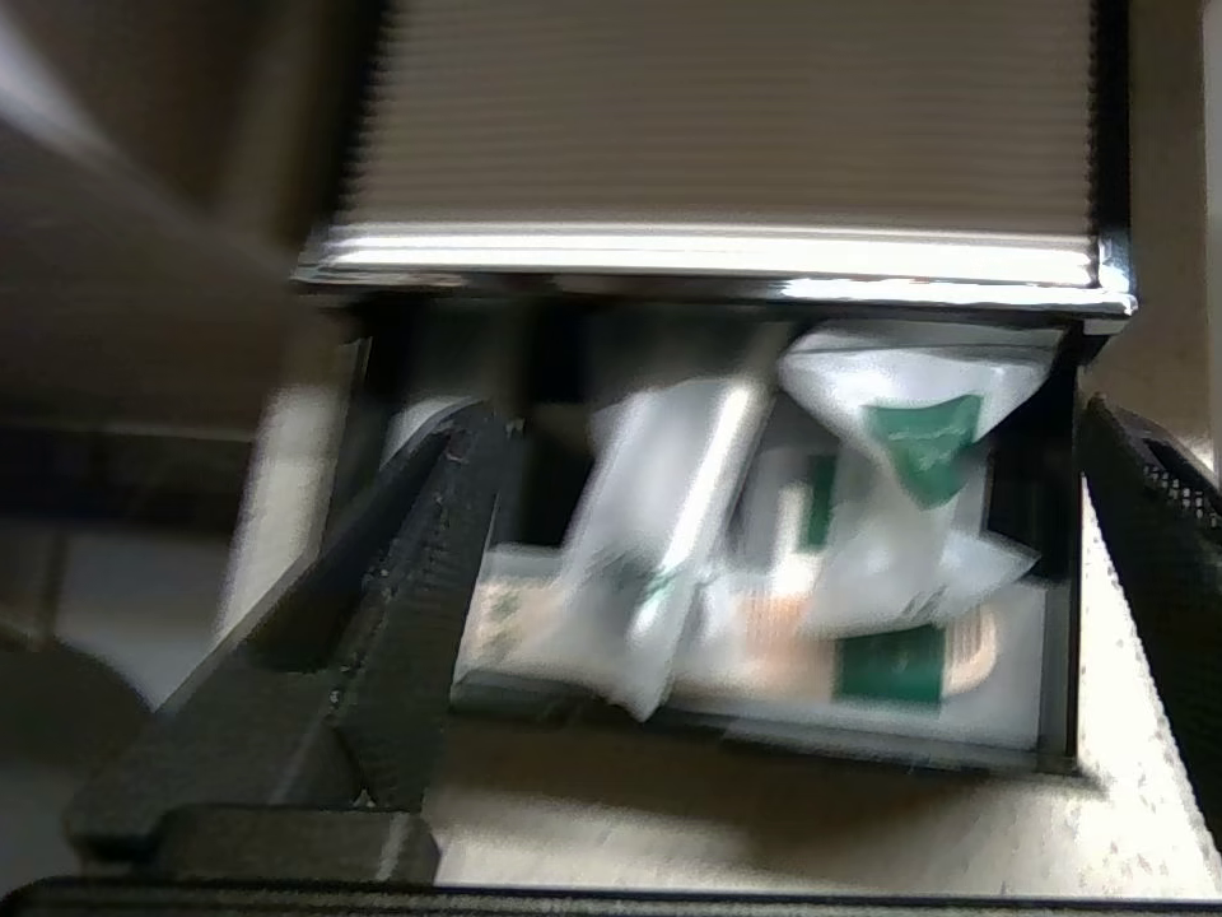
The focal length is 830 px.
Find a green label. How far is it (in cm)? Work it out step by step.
Location: (915, 441)
Edge pixels: (922, 405), (935, 507)
Size in pixels = √((935 - 922)² + (507 - 405)²) = 103 px
Physical size ≈ 2.5 cm
Depth = focal length × physical size / size in pixels = 830 × 2.5 / 103 = 20.1 cm
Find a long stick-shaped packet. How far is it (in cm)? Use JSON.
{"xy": [675, 510], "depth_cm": 21.7}
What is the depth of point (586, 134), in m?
0.225
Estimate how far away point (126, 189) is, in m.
0.237
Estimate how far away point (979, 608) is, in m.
0.218
